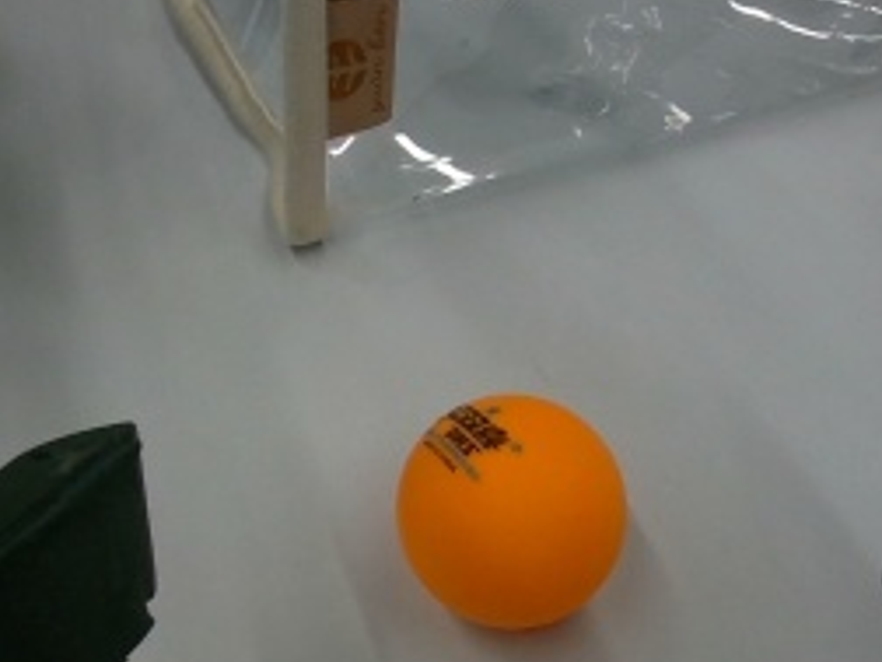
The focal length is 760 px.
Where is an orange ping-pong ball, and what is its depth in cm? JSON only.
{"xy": [512, 509], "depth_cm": 11.5}
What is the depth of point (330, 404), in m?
0.167
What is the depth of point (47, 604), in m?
0.065
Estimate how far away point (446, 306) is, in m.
0.183
